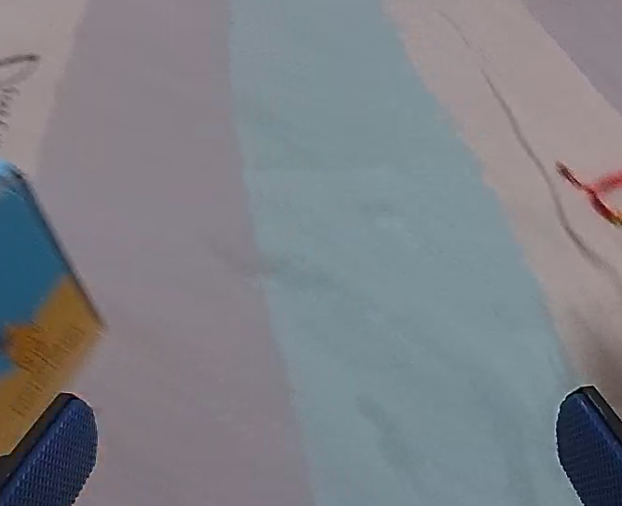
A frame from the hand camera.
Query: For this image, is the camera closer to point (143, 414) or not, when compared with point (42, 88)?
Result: yes
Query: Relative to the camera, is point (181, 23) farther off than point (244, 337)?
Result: yes
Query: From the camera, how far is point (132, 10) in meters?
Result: 0.505 metres
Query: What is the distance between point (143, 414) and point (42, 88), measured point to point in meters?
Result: 0.311 metres
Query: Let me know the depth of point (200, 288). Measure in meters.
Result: 0.309 metres
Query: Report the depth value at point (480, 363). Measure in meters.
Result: 0.278 metres
